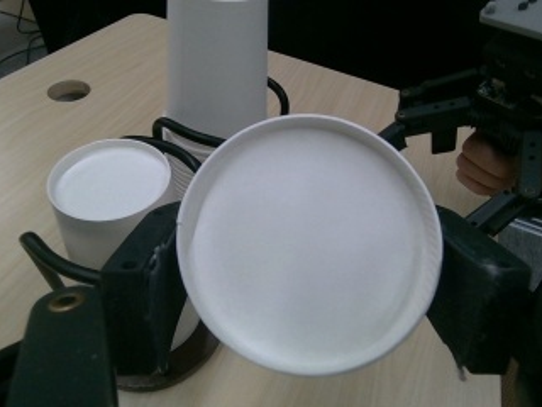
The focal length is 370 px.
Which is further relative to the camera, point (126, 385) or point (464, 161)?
point (464, 161)

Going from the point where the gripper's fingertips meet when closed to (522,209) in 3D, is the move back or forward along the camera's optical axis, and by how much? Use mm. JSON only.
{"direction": "forward", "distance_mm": 93}

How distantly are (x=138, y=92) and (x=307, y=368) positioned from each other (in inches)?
18.04

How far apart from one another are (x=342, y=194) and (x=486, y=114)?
0.697 feet

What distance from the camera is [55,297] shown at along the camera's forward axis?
0.066m

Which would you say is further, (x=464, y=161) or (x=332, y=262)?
(x=464, y=161)

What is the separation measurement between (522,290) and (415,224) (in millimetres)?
23

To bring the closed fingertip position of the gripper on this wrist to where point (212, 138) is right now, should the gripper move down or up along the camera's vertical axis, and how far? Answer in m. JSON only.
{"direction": "up", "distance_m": 0.046}

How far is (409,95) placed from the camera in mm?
269

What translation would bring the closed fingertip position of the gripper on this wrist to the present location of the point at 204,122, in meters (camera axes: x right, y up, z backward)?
(-0.047, 0.056, -0.107)

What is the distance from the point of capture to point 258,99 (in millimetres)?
228

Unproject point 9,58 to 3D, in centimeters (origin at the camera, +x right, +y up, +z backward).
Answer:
(-115.9, 64.2, -158.9)

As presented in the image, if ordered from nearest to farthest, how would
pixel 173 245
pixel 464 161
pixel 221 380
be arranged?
pixel 173 245, pixel 221 380, pixel 464 161

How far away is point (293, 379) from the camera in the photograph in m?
0.255

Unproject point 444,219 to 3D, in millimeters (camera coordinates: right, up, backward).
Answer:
(41, -4, -88)

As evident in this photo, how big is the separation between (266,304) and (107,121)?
401 mm

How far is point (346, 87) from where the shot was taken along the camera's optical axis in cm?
53.2

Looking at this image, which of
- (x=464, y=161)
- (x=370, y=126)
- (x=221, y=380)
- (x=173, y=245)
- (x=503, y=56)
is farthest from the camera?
(x=370, y=126)

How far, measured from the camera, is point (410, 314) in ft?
0.250

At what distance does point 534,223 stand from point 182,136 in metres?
1.510

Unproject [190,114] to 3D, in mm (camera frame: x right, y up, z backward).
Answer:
(-48, 53, -219)

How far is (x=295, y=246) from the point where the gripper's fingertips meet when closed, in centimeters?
3.3

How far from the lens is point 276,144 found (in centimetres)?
8.3

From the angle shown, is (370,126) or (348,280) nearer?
(348,280)

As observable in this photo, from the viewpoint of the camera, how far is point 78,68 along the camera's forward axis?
48.0cm

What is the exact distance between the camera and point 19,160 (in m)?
0.356

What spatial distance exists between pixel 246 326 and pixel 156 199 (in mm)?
102
